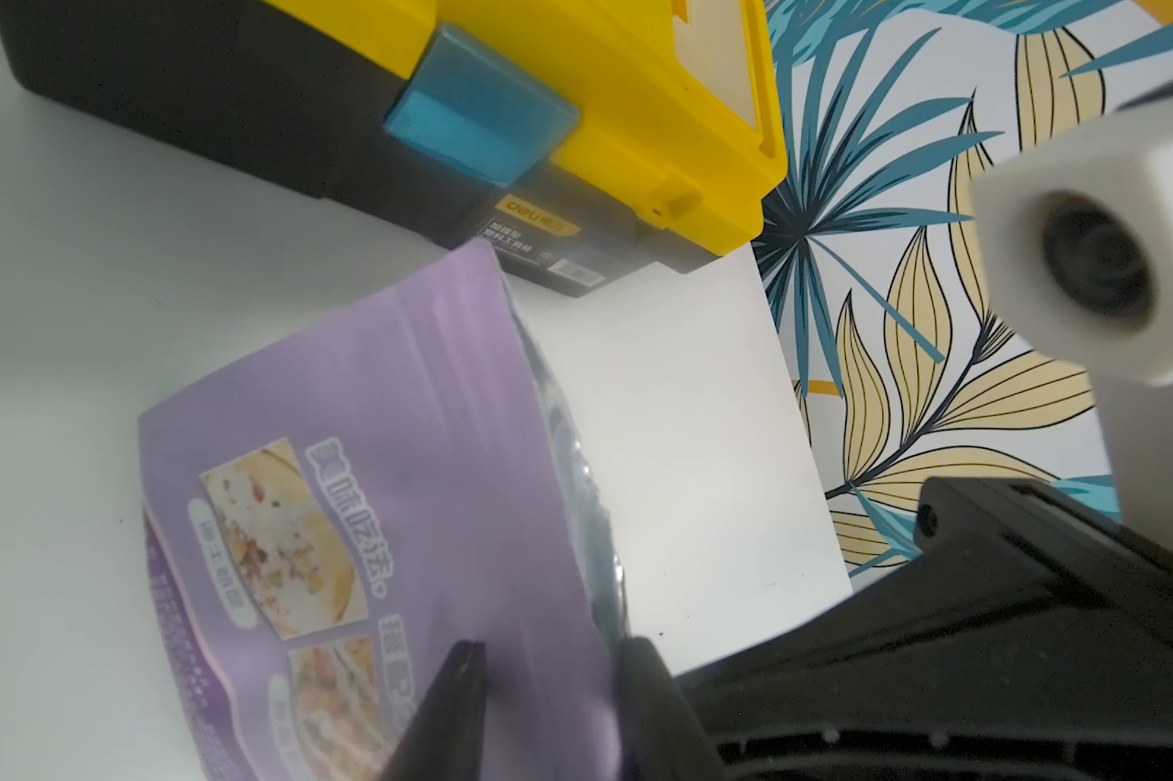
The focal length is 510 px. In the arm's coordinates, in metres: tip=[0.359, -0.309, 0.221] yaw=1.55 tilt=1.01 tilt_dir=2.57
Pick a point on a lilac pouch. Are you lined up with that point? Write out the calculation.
Lilac pouch: at (375, 515)
Spot straight below the gripper: (549, 658)
Offset right in the image ≈ -0.025 m
Offset up in the image ≈ 0.024 m
Image right, in the arm's axes = (cos(yaw), sin(yaw)) = (cos(1.55), sin(1.55)) = (0.021, 1.000)
Image up, in the arm's axes = (-sin(yaw), cos(yaw)) = (-1.000, 0.021)
Move = offset right × image right + offset up × image up = -0.025 × (0.021, 1.000) + 0.024 × (-1.000, 0.021) = (-0.025, -0.024) m
Target = tip + move = (0.359, -0.309) + (-0.025, -0.024) = (0.334, -0.333) m
Length of the move = √((-0.025)² + (-0.024)²) = 0.035 m
Lined up (within 0.02 m)? 0.035 ≥ 0.02, so no
